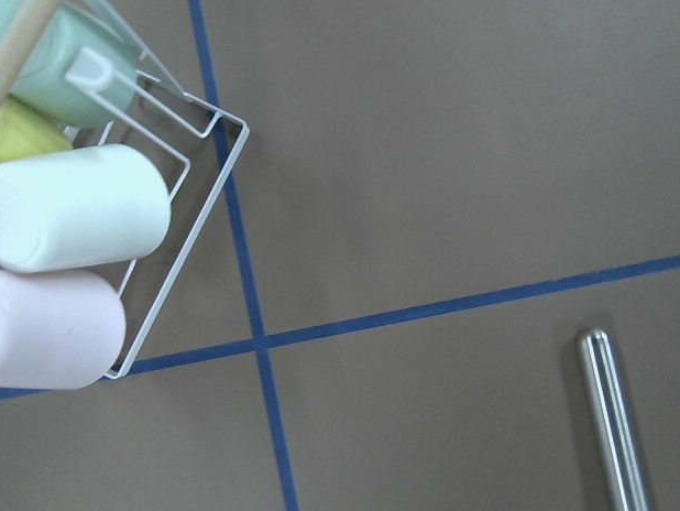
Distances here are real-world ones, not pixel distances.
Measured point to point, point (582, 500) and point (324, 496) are 8 in apart.
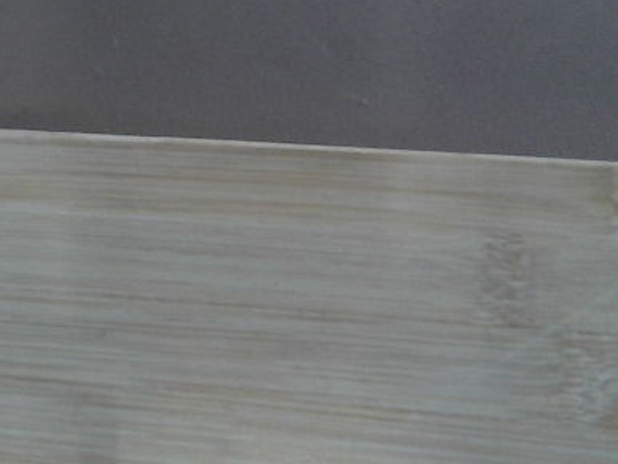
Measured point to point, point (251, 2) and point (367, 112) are 2 in apart.
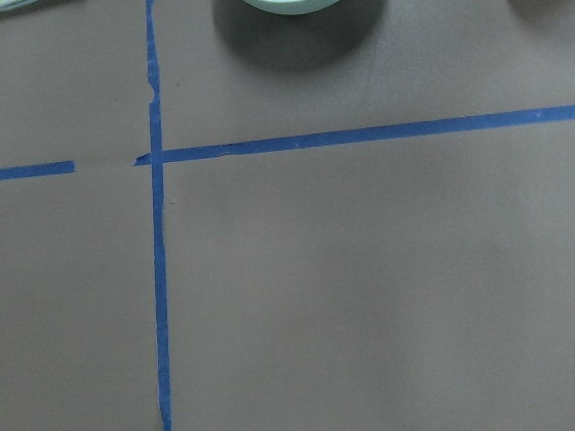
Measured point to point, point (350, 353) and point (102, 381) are 8 in apart.
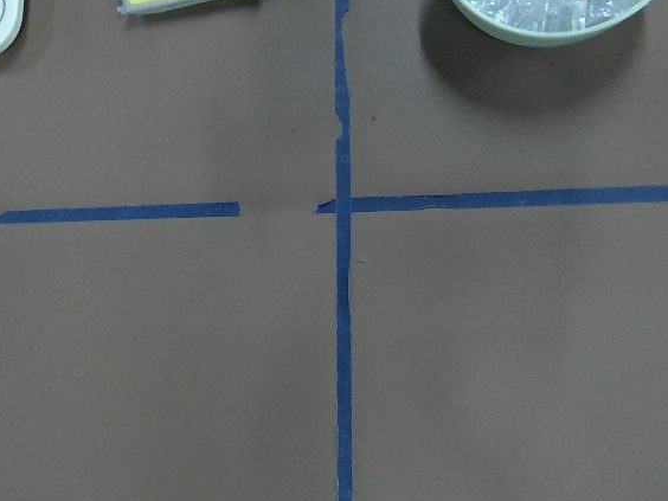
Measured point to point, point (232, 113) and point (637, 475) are 14 in apart.
